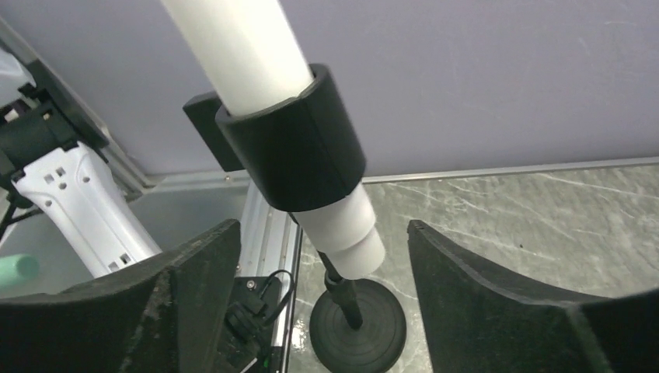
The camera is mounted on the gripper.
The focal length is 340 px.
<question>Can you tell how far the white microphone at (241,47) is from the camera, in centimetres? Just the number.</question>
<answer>9.9</answer>
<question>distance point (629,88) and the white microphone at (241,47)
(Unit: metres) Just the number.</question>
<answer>0.505</answer>
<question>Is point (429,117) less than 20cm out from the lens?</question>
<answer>No</answer>
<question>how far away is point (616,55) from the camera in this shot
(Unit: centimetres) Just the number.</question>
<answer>37.7</answer>
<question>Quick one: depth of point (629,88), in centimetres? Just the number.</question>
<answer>41.0</answer>
